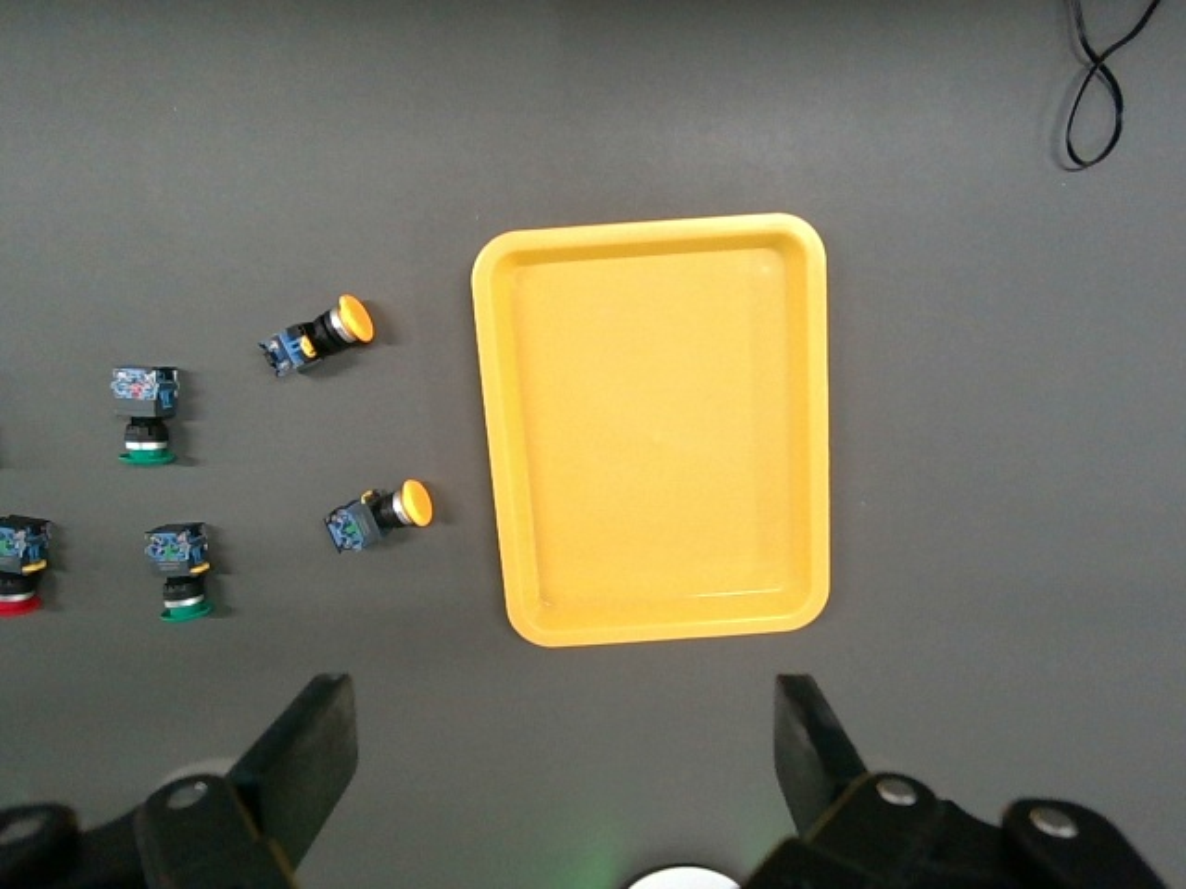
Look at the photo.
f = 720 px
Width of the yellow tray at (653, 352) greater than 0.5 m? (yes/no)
No.
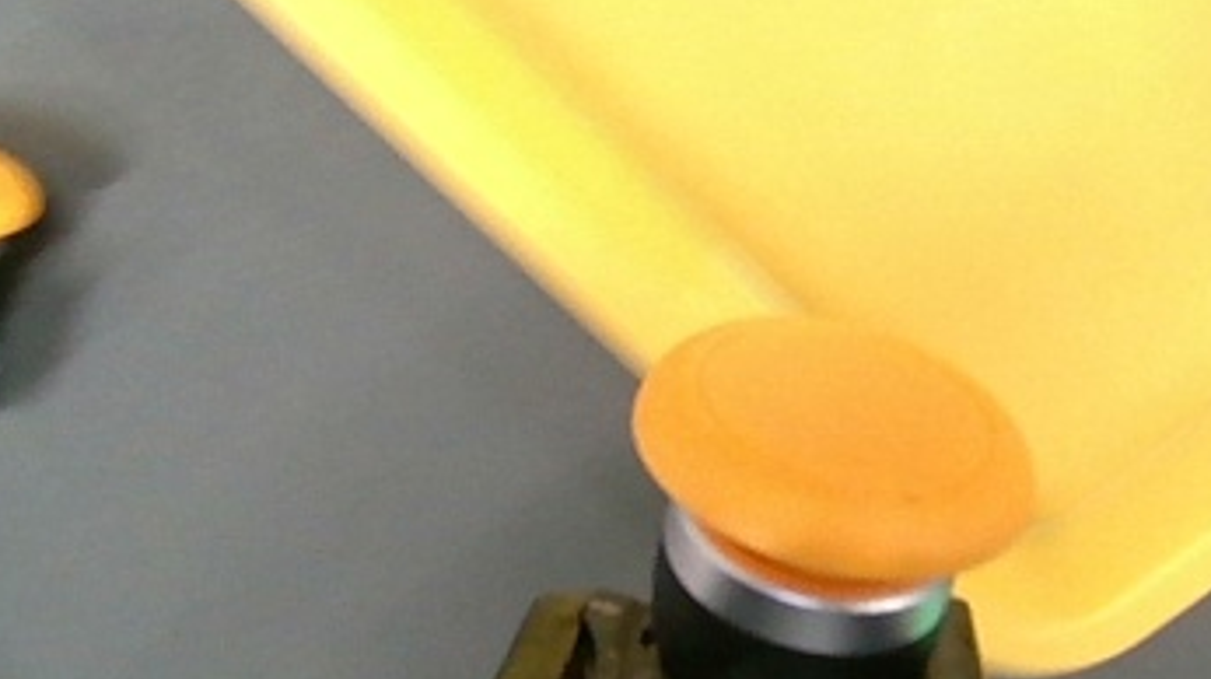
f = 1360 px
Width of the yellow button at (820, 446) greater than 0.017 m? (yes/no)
Yes.
